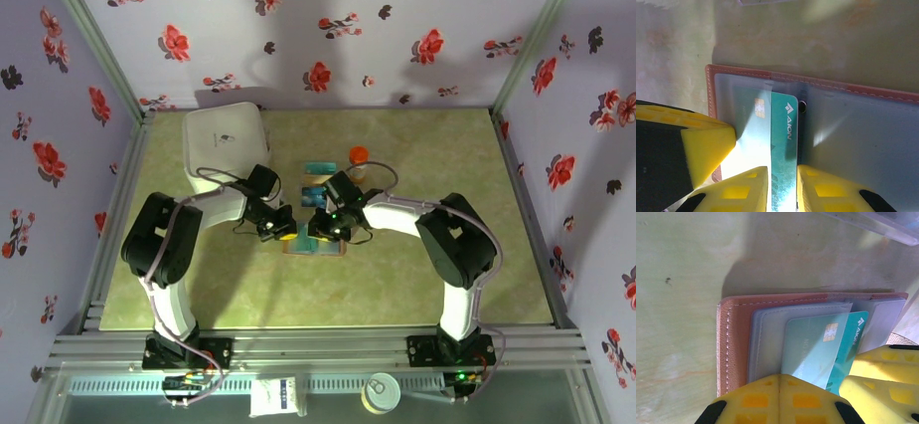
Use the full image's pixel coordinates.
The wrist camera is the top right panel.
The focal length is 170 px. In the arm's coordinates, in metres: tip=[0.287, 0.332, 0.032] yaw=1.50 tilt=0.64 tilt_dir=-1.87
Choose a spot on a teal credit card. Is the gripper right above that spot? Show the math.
Teal credit card: at (784, 146)
Where the gripper would land: (787, 168)
Offset right in the picture ~ -0.002 m
Offset up in the picture ~ 0.014 m
Picture right, in the arm's axes = (cos(yaw), sin(yaw)) = (cos(1.50), sin(1.50)) = (0.071, 0.997)
Picture up, in the arm's axes = (-sin(yaw), cos(yaw)) = (-0.997, 0.071)
Move = offset right * picture right + offset up * picture up = -0.002 * (0.071, 0.997) + 0.014 * (-0.997, 0.071) = (-0.014, -0.001) m
New position = tip + move = (0.287, 0.332) + (-0.014, -0.001) = (0.273, 0.331) m
Length of the move = sqrt((-0.014)**2 + (-0.001)**2) = 0.014 m
Lined up (within 0.02 m)? 0.014 < 0.02, so yes
